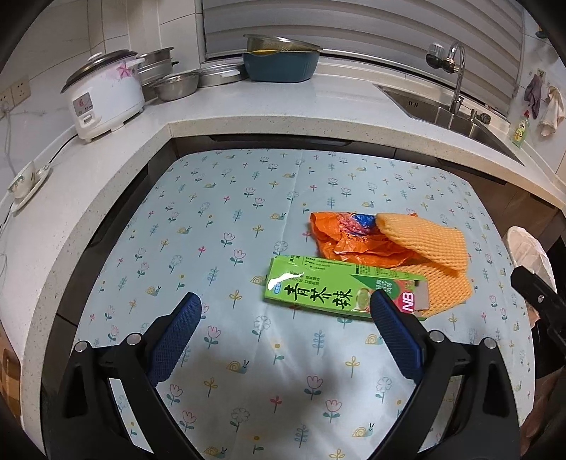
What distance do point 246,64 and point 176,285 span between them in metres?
0.700

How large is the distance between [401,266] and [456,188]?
29.0 cm

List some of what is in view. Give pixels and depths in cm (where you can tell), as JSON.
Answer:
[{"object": "flat green carton", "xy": [318, 290], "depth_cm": 20.0}, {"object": "flowered table cloth", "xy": [219, 226], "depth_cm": 29.0}, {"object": "crumpled orange plastic bag", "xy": [340, 235], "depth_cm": 23.5}, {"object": "rice cooker", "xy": [103, 95]}, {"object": "stone counter", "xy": [248, 113], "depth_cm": 38.8}, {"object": "blue basin", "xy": [281, 60], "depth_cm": 51.2}]

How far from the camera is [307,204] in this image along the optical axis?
1.029ft

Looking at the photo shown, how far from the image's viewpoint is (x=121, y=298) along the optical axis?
0.215 m

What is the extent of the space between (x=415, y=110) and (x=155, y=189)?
0.978 meters

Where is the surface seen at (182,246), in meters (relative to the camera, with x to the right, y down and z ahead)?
(-0.136, 0.023, 0.269)

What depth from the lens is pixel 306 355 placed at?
0.592 feet

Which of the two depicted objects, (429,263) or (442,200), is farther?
(442,200)

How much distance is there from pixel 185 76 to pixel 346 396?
2.690ft

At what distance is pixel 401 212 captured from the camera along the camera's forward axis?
0.984ft

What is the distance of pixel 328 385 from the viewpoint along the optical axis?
0.159m

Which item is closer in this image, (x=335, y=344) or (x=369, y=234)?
(x=335, y=344)

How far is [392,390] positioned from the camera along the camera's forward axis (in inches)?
5.79

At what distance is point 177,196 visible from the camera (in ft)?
1.118

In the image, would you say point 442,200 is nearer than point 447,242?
No

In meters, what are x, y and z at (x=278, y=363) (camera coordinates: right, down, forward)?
(-0.005, 0.125, 0.176)

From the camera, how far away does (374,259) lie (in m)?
0.240
